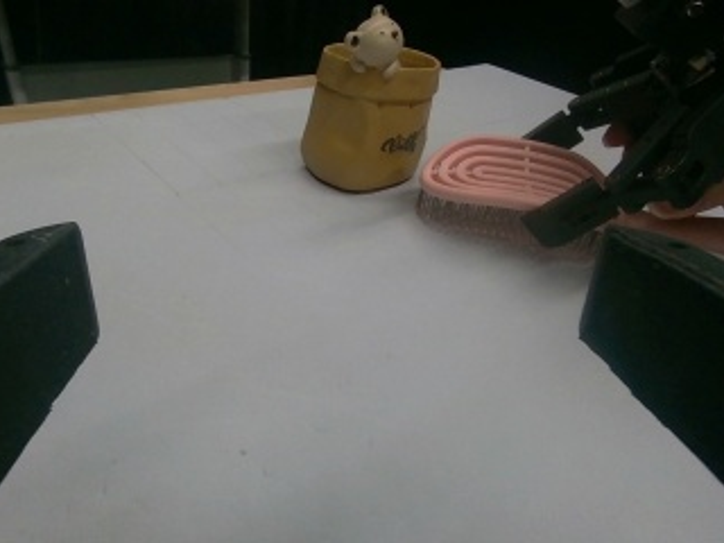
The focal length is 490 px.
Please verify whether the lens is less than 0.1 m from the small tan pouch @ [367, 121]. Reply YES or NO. NO
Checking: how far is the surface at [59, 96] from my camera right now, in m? 1.465 m from the camera.
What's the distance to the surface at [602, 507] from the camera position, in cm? Approximately 16.6 cm.
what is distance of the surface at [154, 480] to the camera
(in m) Around 0.144 m.
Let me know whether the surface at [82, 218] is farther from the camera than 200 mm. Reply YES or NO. YES
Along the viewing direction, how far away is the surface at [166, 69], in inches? It's roughly 64.6 in from the lens.
